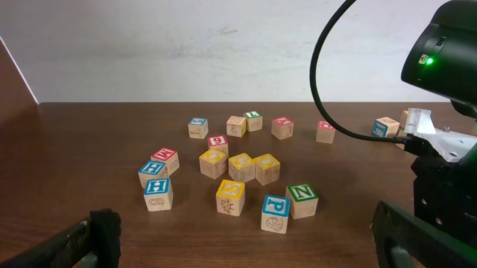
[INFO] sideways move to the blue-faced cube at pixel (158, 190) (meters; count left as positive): 0.102
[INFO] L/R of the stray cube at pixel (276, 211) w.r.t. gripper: right
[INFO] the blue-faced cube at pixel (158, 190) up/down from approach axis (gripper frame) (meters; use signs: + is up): -0.126
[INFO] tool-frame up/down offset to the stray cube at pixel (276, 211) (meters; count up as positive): -0.129
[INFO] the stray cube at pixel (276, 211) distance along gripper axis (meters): 0.140
